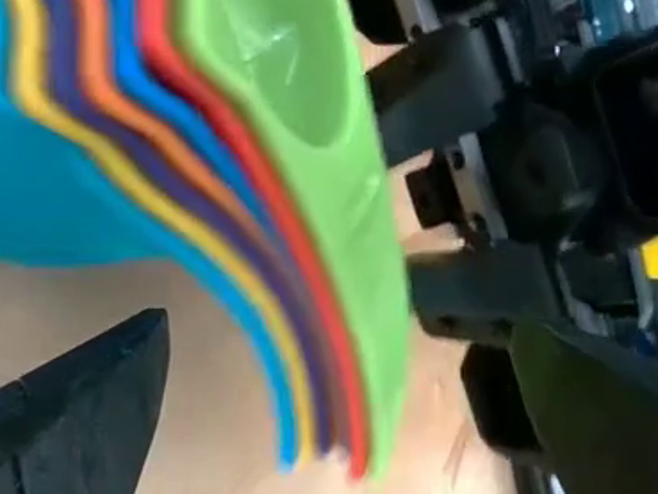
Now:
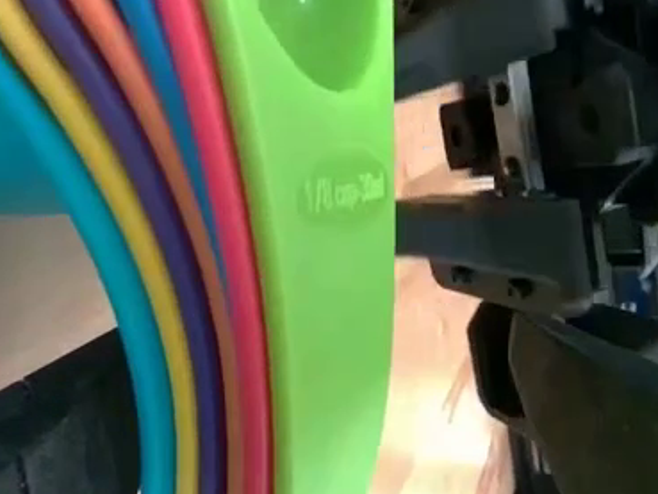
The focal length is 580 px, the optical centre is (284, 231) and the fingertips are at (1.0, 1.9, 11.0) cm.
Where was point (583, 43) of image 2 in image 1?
[522, 111]
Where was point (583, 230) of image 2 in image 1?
[546, 267]
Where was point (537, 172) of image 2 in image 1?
[500, 223]
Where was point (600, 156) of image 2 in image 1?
[549, 202]
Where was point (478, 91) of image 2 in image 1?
[438, 159]
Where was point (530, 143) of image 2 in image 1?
[489, 199]
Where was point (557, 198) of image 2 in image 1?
[519, 244]
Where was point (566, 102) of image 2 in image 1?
[513, 161]
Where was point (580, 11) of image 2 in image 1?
[512, 87]
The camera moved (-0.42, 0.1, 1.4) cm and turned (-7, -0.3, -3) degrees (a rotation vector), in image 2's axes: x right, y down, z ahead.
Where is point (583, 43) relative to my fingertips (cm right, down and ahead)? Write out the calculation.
In image 1: (522, 111)
Lens distortion: small
With the camera's turn undone = (522, 111) rotated by (7, 0.3, 3) degrees = (541, 48)
Shift in x = 541 − 583 = -42 px
Pixels from centre = 541 − 284 = 257 px
Depth = (focal length × move right − pixels from centre × move ahead) ÷ shift = (580 × (-0.42) − 257 × 1.4) ÷ (-42) = (-243.6 − 359.8) ÷ (-42) = -603.4 ÷ (-42) = 14.4 cm
Right of the camera = (x − centre x) × depth ÷ focal length = (583 − 284) × 14.4 ÷ 580 = 7.4 cm
Down from the camera = (y − centre y) × depth ÷ focal length = (43 − 231) × 14.4 ÷ 580 = -4.7 cm
Offset = (right, down, depth) − fingertips = (7.4, -4.7, 14.4) − (1.0, 1.9, 11.0) = (6.4, -6.6, 3.4) cm
If I closed now, would that point be between the fingertips? no
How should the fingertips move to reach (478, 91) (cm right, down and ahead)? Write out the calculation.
In image 1: (438, 159)
Lens distortion: small
With the camera's turn undone = (438, 159) rotated by (7, 0.3, 3) degrees = (450, 94)
Shift in x = 450 − 478 = -28 px
Pixels from centre = 450 − 284 = 166 px
Depth = (focal length × move right − pixels from centre × move ahead) ÷ shift = (580 × (-0.42) − 166 × 1.4) ÷ (-28) = (-243.6 − 232.4) ÷ (-28) = -476 ÷ (-28) = 17.0 cm
Right of the camera = (x − centre x) × depth ÷ focal length = (478 − 284) × 17.0 ÷ 580 = 5.7 cm
Down from the camera = (y − centre y) × depth ÷ focal length = (91 − 231) × 17.0 ÷ 580 = -4.1 cm
Offset = (right, down, depth) − fingertips = (5.7, -4.1, 17.0) − (1.0, 1.9, 11.0) = (4.7, -6.0, 6.0) cm
If I closed now, would that point be between the fingertips? no
